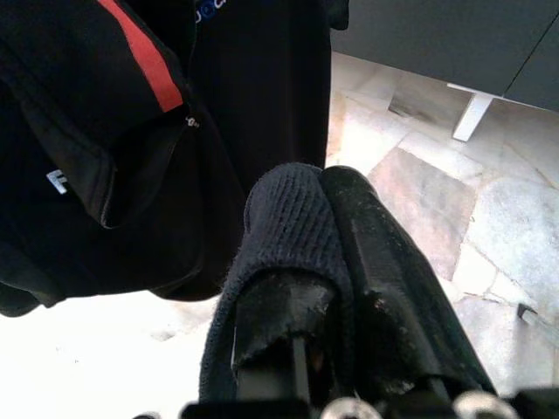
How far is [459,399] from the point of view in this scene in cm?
6.2

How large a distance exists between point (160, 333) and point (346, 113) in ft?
2.366

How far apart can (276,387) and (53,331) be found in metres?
0.858

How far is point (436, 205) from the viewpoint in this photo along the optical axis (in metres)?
0.823

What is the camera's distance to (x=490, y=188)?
32.87 inches

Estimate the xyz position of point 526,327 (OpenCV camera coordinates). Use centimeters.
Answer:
(47.4, 23.7, 67.4)

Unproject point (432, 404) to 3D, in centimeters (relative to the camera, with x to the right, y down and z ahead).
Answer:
(2.7, 3.5, 6.2)

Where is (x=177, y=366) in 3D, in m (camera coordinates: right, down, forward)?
(-0.197, 0.315, 0.684)

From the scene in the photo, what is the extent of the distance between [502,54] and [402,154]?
318 mm

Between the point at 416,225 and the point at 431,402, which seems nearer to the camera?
the point at 431,402

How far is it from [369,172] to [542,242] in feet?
1.312

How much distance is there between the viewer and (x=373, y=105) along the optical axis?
0.986m

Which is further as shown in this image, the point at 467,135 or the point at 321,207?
the point at 467,135

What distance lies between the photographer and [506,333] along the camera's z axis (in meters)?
0.671

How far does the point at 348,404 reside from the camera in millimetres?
67

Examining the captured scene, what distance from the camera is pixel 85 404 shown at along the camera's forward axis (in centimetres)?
66.2

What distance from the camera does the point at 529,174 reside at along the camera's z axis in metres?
0.843

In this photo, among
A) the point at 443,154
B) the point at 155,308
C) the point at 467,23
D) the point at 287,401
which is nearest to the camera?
the point at 287,401

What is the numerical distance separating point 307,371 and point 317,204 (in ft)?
0.105

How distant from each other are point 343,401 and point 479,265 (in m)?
0.799

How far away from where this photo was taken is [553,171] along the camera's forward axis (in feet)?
2.761

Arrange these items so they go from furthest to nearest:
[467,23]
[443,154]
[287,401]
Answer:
[443,154], [467,23], [287,401]

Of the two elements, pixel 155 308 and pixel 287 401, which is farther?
pixel 155 308
